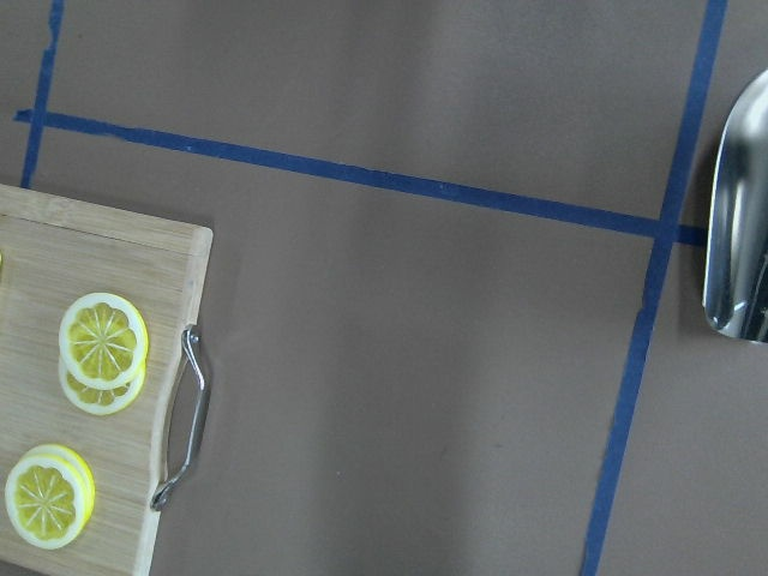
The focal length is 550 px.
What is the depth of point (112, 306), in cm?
33.2
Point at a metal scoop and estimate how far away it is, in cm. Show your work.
Location: (737, 245)
Edge pixels: (735, 105), (735, 336)
Size in the image = 336 - 105 = 231 px
True size ≈ 11.6 cm
Depth = focal length × true size / size in the image = 550 × 11.6 / 231 = 27.6 cm
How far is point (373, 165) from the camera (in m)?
0.33
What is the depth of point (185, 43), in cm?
34.5
